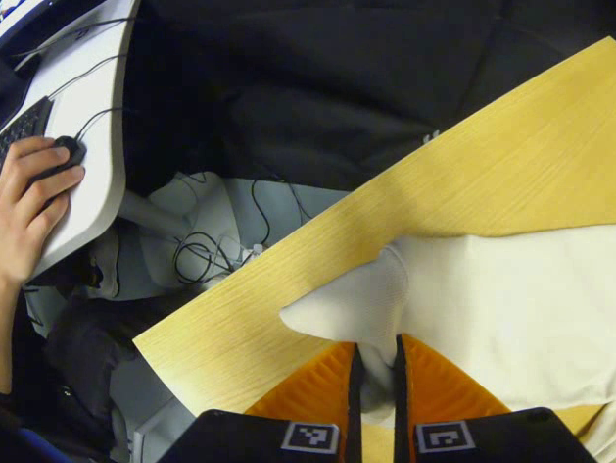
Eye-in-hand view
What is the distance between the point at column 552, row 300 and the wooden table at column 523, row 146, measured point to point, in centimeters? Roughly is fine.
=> 15
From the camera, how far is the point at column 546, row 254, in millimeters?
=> 187
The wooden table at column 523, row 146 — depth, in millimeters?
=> 216
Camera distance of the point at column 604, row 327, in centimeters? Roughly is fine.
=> 16
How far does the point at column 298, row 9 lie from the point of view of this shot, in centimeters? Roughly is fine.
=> 50
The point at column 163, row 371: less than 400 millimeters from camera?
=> Yep.
